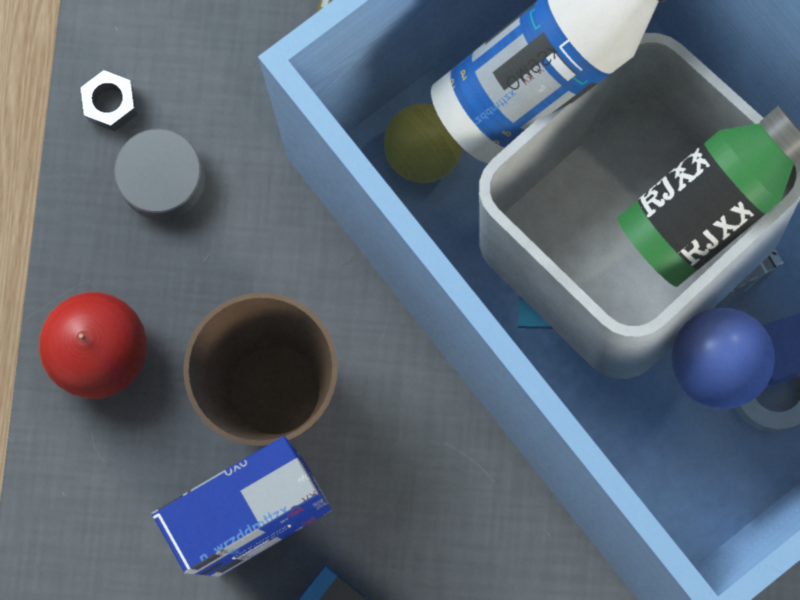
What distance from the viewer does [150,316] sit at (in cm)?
113.0

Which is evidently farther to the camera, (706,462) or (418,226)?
(706,462)

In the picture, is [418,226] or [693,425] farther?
[693,425]

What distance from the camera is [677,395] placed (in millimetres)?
1115

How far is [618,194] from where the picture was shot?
1041mm

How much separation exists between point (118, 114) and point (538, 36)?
12.64 inches

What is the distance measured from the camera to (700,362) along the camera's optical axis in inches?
37.56

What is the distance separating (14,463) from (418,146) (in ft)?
1.073

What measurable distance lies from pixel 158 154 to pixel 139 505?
22.5cm

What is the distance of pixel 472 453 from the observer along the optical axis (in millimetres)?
1113

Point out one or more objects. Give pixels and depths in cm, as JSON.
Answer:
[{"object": "cup", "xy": [260, 368], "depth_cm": 111.9}, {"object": "box", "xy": [242, 510], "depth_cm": 93.7}]

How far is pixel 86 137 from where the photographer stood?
1.150 metres

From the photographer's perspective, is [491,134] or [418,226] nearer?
[418,226]

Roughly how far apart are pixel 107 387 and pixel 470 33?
32.8cm

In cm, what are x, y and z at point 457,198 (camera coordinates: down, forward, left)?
(-6.6, 113.8, -3.7)

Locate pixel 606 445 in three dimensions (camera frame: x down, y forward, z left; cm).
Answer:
(9.3, 111.0, -13.1)

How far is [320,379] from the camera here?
110.1cm

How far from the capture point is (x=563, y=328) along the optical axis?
100.2 cm
